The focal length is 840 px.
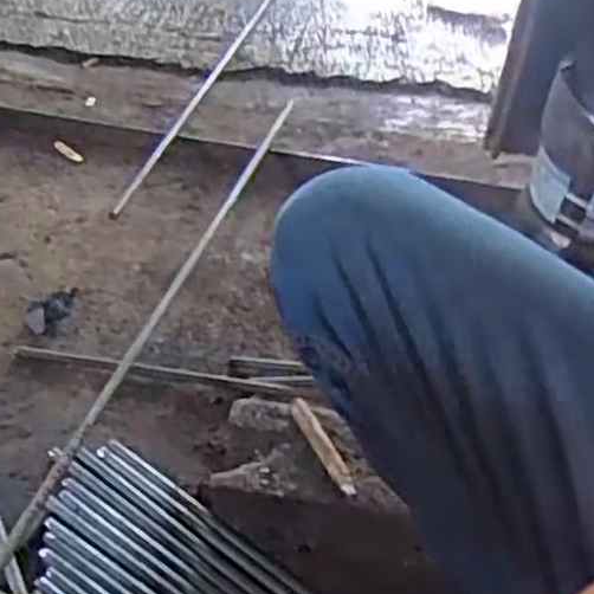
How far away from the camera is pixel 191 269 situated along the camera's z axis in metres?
1.058

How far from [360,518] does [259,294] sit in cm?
37.5

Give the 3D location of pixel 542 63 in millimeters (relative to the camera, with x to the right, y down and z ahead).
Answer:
(298, -284, 1072)

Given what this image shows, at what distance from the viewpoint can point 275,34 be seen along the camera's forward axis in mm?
1766

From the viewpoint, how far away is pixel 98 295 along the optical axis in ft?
3.418

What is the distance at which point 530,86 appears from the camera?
3.652ft

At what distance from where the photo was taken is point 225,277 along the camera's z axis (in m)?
1.100

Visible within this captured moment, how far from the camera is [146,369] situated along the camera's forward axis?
93.4 cm

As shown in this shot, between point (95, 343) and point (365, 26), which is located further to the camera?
point (365, 26)

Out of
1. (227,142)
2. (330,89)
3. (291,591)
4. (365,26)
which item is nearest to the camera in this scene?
(291,591)

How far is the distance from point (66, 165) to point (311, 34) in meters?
0.704

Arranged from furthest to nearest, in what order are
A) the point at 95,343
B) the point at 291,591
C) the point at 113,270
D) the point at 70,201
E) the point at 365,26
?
the point at 365,26
the point at 70,201
the point at 113,270
the point at 95,343
the point at 291,591

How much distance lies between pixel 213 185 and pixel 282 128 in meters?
0.211

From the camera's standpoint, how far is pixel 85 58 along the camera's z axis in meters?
1.625

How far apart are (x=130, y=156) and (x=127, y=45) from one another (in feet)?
1.517

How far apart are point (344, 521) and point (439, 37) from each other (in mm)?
1258

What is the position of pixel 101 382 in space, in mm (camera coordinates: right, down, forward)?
(-223, 97, 932)

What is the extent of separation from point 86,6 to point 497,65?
88.3cm

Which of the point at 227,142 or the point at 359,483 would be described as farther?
the point at 227,142

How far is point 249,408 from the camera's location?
0.844 metres

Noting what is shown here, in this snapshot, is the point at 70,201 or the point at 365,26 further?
the point at 365,26

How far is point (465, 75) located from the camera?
64.97 inches

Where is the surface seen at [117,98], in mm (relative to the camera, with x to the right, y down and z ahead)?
(-316, -348, 1476)
